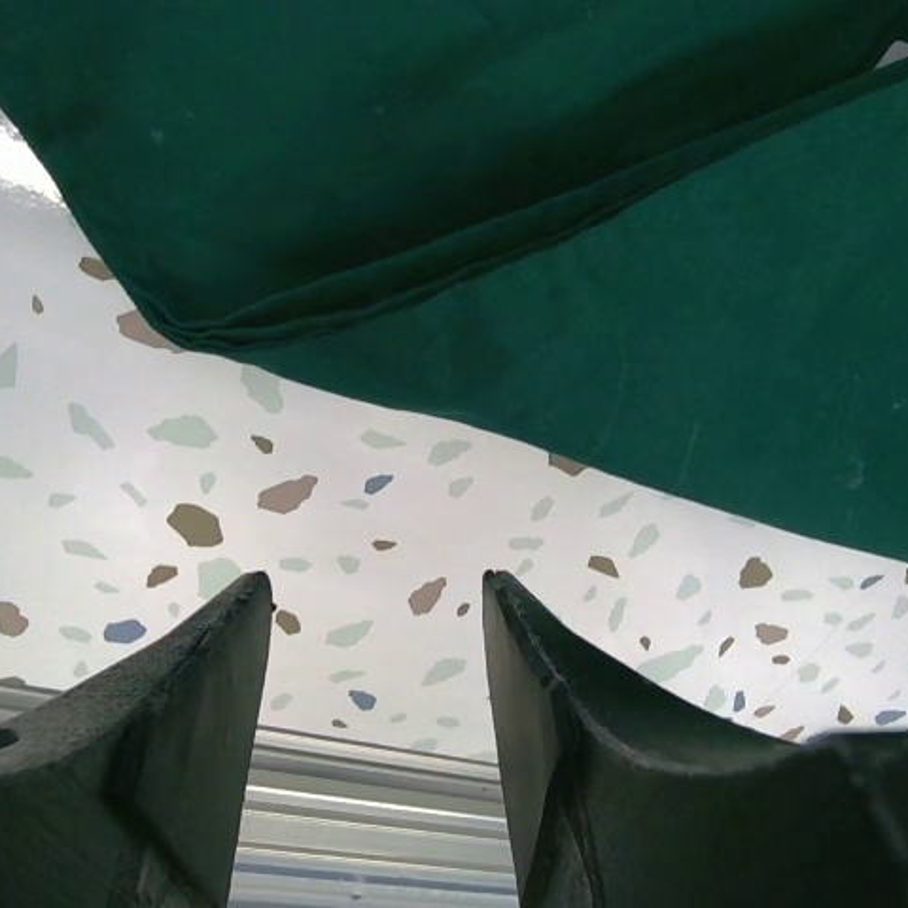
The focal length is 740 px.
<question>Sideways distance, fingertips to the green cloth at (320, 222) (meters)? Just the number. Use signs: + is right.</question>
<answer>-0.02</answer>
<question>How much does the wrist need to advance for the fingertips to be even with the green cloth (meters)? Just the number.</question>
<answer>0.11</answer>
